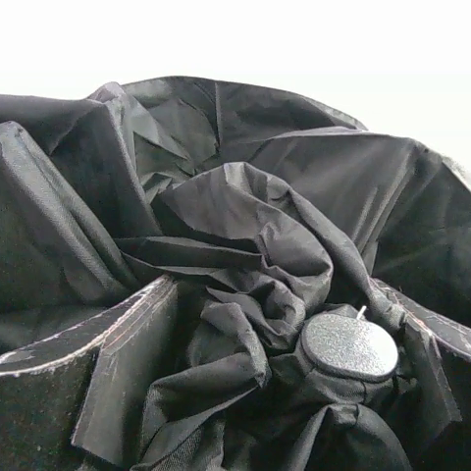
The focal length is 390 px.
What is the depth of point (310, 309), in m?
0.12
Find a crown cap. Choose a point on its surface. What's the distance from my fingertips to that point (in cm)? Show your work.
Where the fingertips would meet: at (271, 284), depth ≈ 14.9 cm
Crown cap: at (348, 345), depth ≈ 10.3 cm
Forward = object depth - fingertip depth = 10.3 - 14.9 = -4.6 cm
Right of the fingertips ≈ 2.2 cm
Down from the fingertips ≈ 1.1 cm
Total distance = √(forward² + right² + down²) = √((-4.6)² + 2.2² + 1.1²) = 5.2 cm
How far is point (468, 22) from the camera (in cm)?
49.6
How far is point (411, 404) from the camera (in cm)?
9.7
